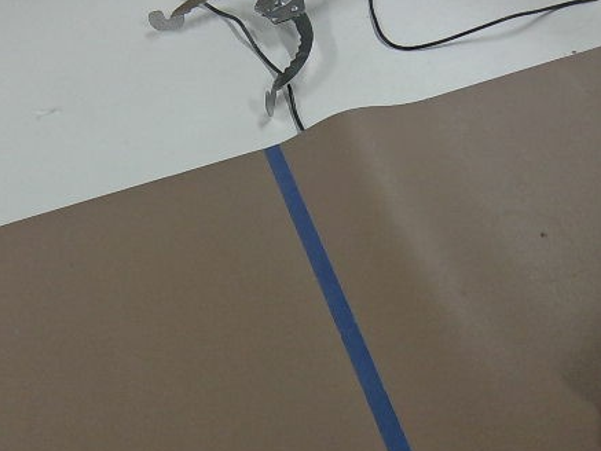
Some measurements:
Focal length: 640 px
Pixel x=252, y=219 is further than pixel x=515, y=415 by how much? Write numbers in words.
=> three inches
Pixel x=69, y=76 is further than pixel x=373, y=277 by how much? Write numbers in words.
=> ten inches
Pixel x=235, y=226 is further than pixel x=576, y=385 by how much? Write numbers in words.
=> two inches
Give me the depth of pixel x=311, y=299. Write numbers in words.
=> thirteen inches
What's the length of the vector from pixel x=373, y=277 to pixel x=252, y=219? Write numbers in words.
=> three inches
